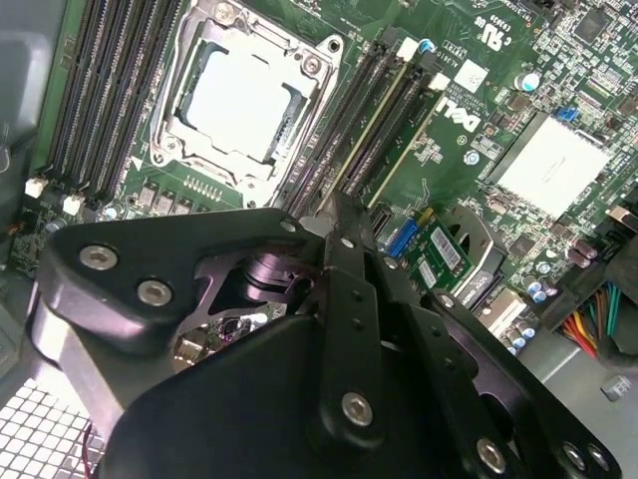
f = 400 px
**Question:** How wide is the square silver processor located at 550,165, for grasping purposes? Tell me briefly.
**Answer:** Around 46 millimetres, I'd say.

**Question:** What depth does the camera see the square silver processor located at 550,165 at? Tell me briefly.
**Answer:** The square silver processor located at 550,165 sits about 202 millimetres away.

